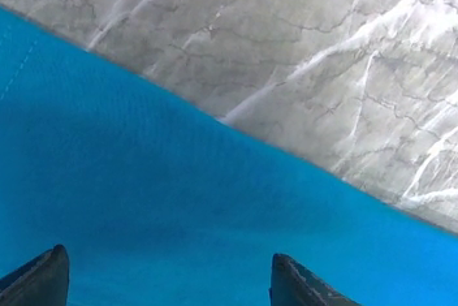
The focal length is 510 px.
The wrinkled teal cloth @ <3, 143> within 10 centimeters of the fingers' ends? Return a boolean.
true
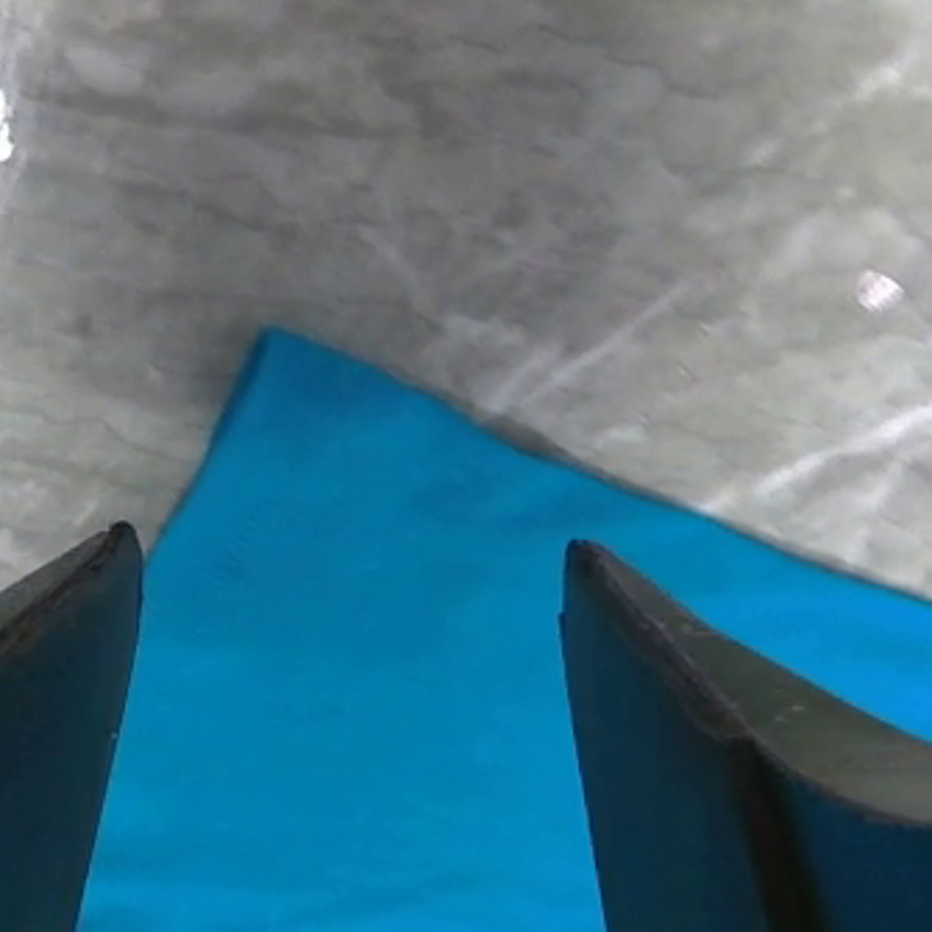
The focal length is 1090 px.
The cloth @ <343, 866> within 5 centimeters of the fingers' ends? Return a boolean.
false
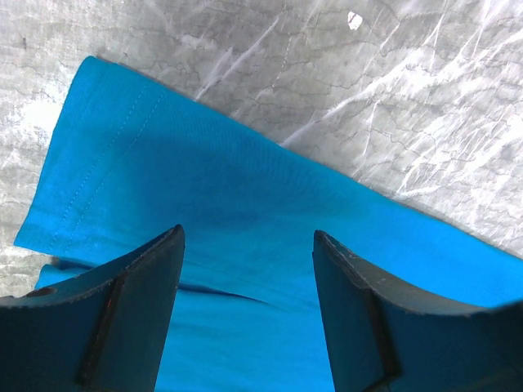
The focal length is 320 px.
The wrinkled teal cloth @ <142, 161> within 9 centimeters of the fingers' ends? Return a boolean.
true
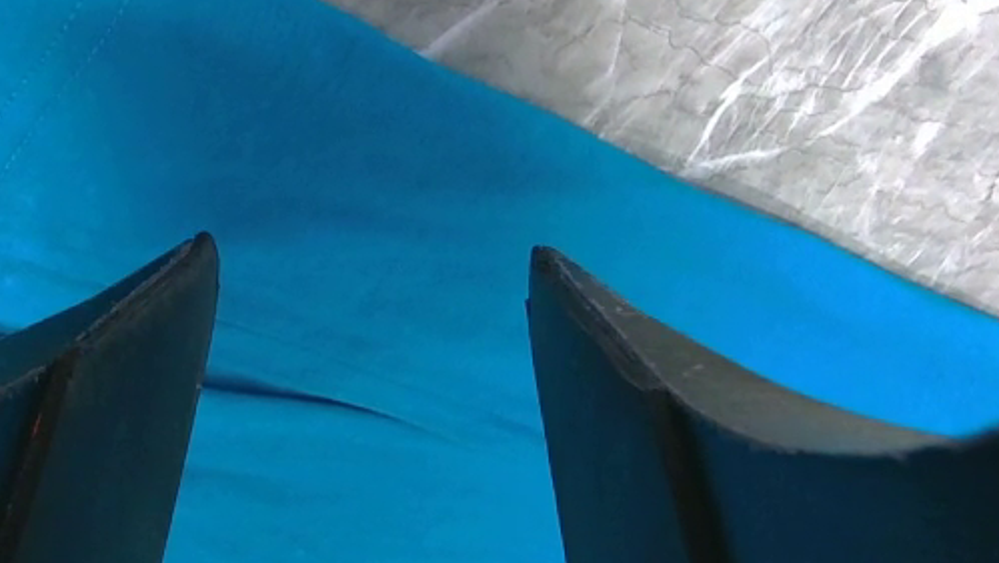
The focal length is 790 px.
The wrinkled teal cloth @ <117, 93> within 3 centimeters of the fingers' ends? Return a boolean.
false
